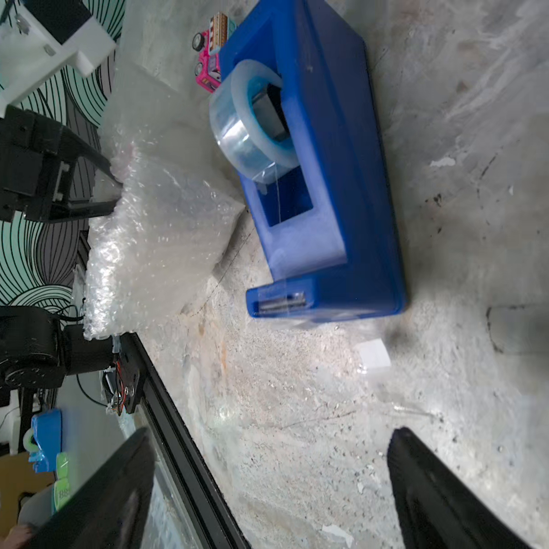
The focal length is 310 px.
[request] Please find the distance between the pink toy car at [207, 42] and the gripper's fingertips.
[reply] About 0.291 m.
